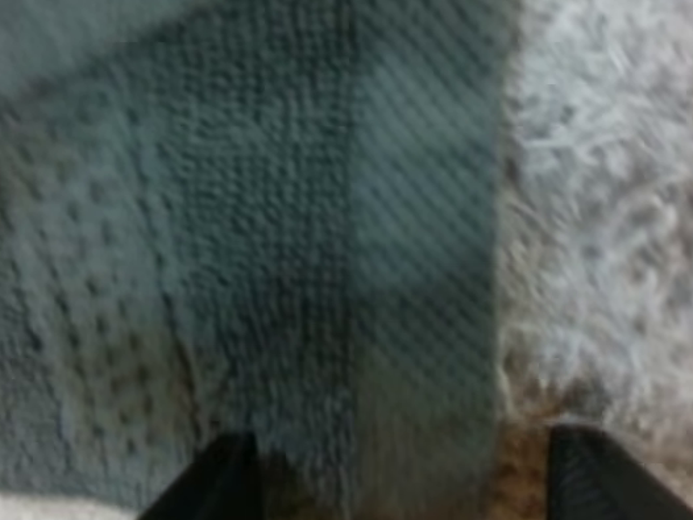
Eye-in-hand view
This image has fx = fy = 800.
est. distance point <44, 304> to point <381, 32> (cm) = 8
point <195, 400> depth (from camera) (cm) = 14
farther from viewpoint point <44, 304> vs point <464, 317> = point <44, 304>
true distance point <44, 46> to point <464, 317> (cm) = 8
